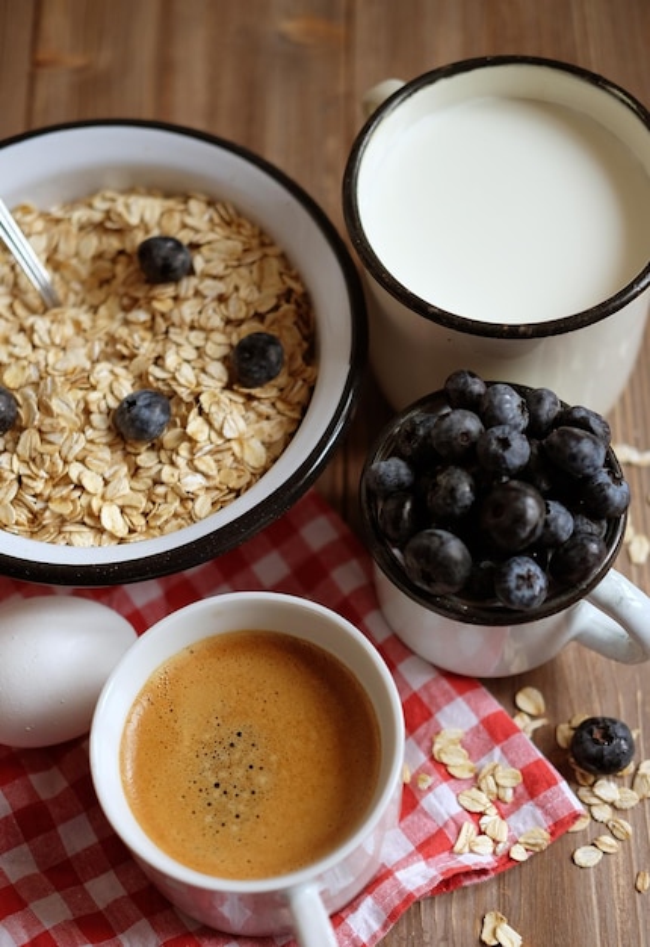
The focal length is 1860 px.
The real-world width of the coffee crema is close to 7.0 cm.
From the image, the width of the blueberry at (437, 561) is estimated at 1.8 cm.
